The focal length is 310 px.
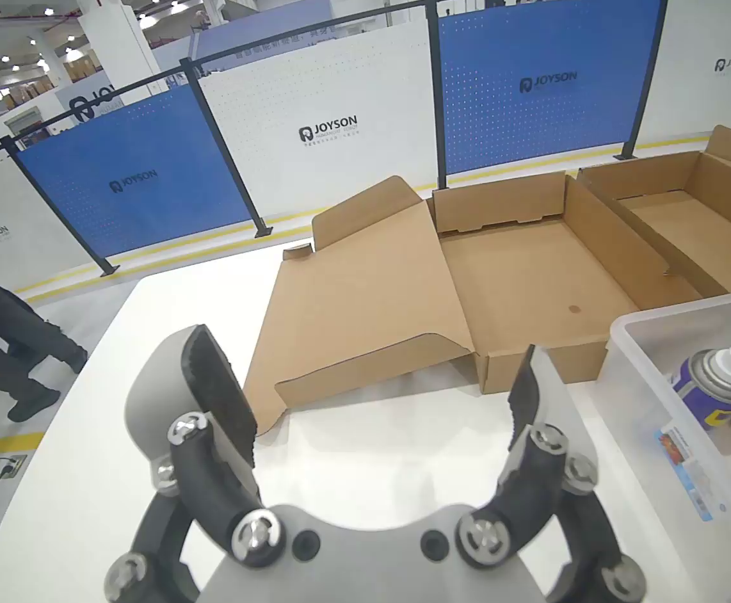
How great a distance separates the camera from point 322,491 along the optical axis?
26.7 cm

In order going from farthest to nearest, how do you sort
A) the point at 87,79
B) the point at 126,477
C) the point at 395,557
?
the point at 87,79 → the point at 126,477 → the point at 395,557

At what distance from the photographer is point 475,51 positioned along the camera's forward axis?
6.336 feet

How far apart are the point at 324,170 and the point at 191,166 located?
97.0 centimetres

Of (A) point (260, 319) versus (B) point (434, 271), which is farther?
(A) point (260, 319)

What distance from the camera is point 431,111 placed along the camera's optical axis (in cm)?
215.4

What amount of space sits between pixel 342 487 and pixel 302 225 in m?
2.433

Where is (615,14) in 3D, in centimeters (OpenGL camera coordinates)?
(152.3, 177.0, -177.1)

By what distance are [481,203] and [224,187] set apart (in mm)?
2405

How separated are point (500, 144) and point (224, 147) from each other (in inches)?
78.45

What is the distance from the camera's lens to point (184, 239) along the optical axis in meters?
2.697

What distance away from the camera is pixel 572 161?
7.709 ft

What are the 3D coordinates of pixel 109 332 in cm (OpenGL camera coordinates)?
(-44.6, -5.2, -51.7)

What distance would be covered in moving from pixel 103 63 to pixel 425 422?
3398 millimetres

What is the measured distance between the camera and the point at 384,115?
215.9 centimetres

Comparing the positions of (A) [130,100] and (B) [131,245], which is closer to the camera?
(A) [130,100]

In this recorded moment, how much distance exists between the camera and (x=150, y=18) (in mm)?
2309

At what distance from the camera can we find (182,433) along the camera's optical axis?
7.9 cm

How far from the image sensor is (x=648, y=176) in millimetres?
477

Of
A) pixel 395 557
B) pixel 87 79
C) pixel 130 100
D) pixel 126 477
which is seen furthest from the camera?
pixel 87 79

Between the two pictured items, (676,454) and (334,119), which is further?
(334,119)

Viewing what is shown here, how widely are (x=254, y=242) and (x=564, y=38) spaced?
2.488 meters

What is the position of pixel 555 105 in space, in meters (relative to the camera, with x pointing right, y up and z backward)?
(1.318, 1.366, -2.130)
